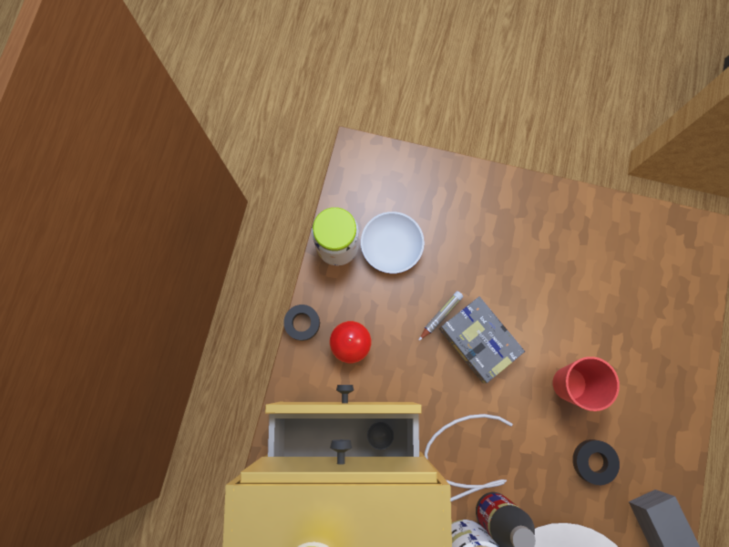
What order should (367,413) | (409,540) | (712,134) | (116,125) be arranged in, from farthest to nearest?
1. (712,134)
2. (116,125)
3. (367,413)
4. (409,540)

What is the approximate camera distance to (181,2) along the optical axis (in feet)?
6.119

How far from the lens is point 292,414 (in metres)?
0.808

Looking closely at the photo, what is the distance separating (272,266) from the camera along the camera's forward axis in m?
1.688

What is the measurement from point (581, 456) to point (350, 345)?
0.415m

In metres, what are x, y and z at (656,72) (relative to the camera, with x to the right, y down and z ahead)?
(0.958, -0.659, 1.823)

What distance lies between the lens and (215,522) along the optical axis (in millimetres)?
1545

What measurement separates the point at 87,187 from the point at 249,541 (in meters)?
0.573

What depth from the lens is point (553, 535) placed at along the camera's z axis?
0.879 metres

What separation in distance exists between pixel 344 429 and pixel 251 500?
0.317 metres

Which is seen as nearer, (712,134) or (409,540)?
(409,540)

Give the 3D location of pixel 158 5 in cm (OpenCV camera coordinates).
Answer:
(-69.2, -90.0, 186.2)

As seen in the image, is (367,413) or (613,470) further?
(613,470)

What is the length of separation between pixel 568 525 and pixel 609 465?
0.116 m

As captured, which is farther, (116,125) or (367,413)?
(116,125)

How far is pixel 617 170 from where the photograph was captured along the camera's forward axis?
5.757ft

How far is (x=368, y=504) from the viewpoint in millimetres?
608

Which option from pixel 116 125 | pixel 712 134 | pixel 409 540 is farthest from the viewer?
pixel 712 134

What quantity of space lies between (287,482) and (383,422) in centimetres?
29.2

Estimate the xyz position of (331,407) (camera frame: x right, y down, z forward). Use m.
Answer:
(-0.047, 0.189, 0.785)

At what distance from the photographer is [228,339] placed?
1.644 meters

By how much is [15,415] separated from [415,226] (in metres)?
0.680

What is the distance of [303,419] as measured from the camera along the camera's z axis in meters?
0.914
